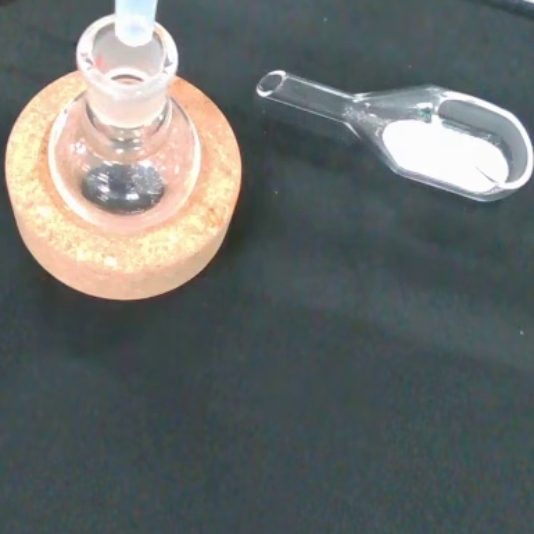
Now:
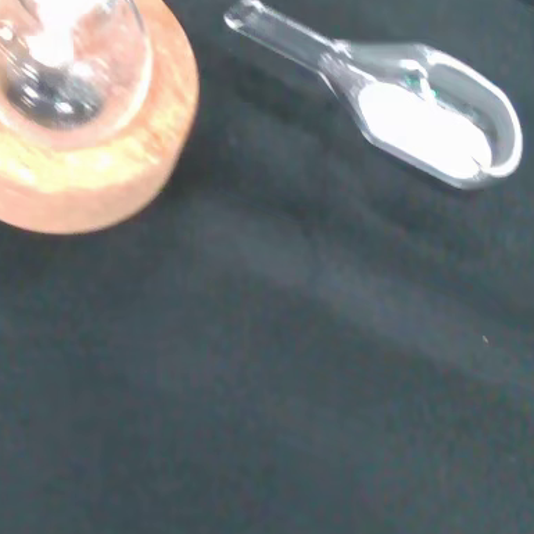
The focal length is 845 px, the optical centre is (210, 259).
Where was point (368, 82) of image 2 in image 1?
[388, 122]
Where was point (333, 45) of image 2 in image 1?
[353, 97]
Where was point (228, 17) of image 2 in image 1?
[259, 89]
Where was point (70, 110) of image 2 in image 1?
[138, 199]
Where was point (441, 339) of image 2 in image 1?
[482, 339]
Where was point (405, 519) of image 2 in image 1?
[469, 501]
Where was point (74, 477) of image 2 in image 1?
[186, 502]
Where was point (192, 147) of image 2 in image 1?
[242, 204]
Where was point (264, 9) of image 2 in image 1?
[288, 76]
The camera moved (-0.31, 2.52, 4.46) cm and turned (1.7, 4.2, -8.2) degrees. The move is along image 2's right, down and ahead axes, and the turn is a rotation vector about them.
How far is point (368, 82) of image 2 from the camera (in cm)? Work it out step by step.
In image 1: (388, 122)
Lens distortion: small
With the camera's turn undone = (388, 122) rotated by (-1.7, -4.2, 8.2) degrees = (339, 171)
Parallax in y = 171 − 82 = 89 px
Pixels from centre = 171 − 259 = -88 px
Depth = (focal length × move down − pixels from centre × move ahead) ÷ parallax = (845 × 2.52 − (-88) × 4.46) ÷ 89 = (2129.4 − (-392.48)) ÷ 89 = 2521.88 ÷ 89 = 28.3 cm
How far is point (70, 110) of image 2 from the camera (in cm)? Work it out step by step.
In image 1: (138, 199)
Lens distortion: small
With the camera's turn undone = (138, 199) rotated by (-1.7, -4.2, 8.2) degrees = (83, 210)
Parallax in y = 210 − 110 = 100 px
Pixels from centre = 210 − 259 = -49 px
Depth = (focal length × move down − pixels from centre × move ahead) ÷ parallax = (845 × 2.52 − (-49) × 4.46) ÷ 100 = (2129.4 − (-218.54)) ÷ 100 = 2347.94 ÷ 100 = 23.5 cm
